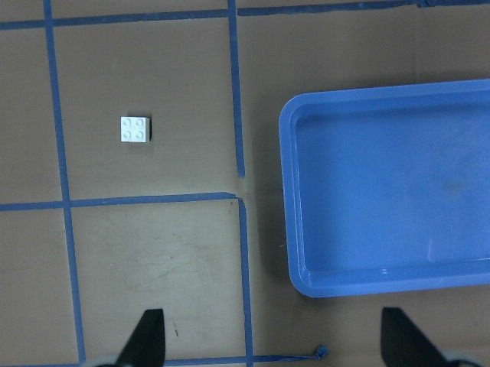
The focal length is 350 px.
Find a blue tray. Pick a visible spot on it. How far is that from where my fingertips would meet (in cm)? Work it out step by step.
Where the fingertips would meet: pixel (274, 312), depth ≈ 16.0 cm
Blue tray: pixel (387, 164), depth ≈ 48.0 cm
Forward = object depth - fingertip depth = 48.0 - 16.0 = 32.0 cm
Right of the fingertips ≈ 17.7 cm
Down from the fingertips ≈ -8.5 cm
Distance = sqrt(forward^2 + right^2 + down^2) = sqrt(32.0^2 + 17.7^2 + (-8.5)^2) = 37.5 cm
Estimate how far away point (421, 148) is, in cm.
47.8
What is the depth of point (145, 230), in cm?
49.1
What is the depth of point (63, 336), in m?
0.506
